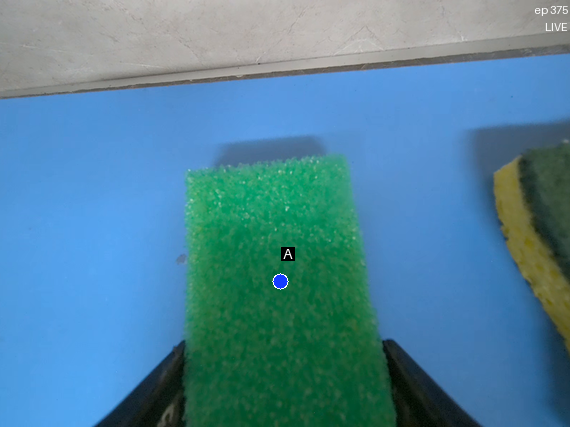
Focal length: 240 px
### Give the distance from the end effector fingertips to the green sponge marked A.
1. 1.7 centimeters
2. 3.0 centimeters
2

